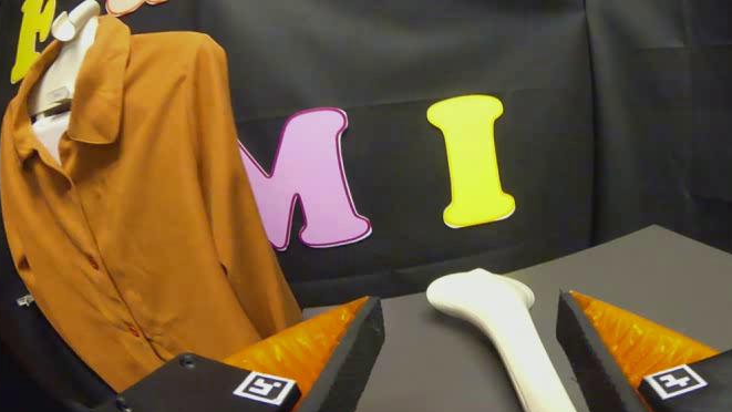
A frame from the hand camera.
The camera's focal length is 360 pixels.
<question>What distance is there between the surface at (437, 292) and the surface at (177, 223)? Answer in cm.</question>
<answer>Approximately 26.1 cm.</answer>
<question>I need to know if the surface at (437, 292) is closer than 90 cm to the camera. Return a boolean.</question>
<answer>true</answer>
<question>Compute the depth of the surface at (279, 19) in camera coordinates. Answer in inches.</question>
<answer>Roughly 26.0 in.</answer>
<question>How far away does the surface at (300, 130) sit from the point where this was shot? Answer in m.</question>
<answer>0.727 m.</answer>
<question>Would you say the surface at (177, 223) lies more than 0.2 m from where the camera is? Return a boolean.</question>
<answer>true</answer>
